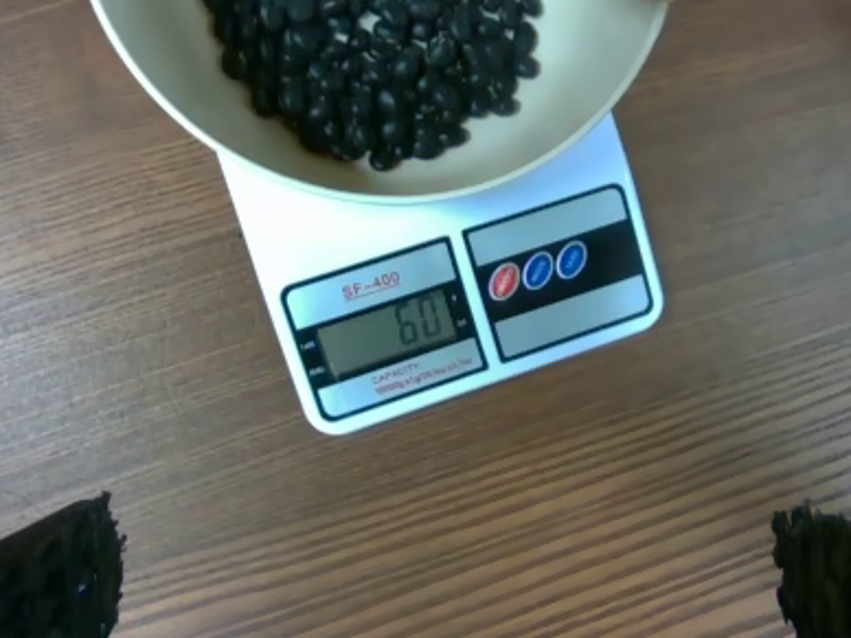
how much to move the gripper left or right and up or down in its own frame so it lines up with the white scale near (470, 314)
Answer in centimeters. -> right 0.1 centimetres / down 6.0 centimetres
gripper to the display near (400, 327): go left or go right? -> left
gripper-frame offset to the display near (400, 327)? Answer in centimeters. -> left 2.6 centimetres / down 6.3 centimetres / forward 17.5 centimetres
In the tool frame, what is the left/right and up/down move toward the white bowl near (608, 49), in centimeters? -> right 4.5 centimetres / up 4.3 centimetres
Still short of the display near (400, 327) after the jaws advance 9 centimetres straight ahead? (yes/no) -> yes
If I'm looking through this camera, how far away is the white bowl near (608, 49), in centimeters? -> 22.4 centimetres
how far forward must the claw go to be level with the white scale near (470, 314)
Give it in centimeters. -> 17.9 centimetres
